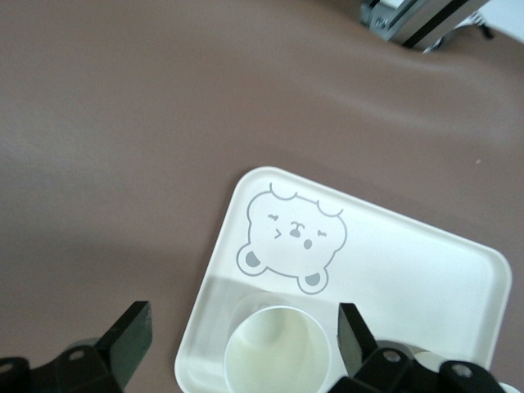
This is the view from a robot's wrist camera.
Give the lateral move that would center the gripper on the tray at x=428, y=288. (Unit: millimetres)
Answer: Right by 180 millimeters
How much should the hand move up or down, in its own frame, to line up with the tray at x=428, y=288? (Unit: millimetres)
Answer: Down by 44 millimeters
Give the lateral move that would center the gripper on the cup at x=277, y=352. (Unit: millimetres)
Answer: Right by 21 millimeters
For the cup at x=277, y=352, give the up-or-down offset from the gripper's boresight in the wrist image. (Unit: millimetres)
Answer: Down by 84 millimeters
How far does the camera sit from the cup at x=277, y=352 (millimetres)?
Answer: 281 millimeters
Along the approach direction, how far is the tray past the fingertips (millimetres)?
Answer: 160 millimeters
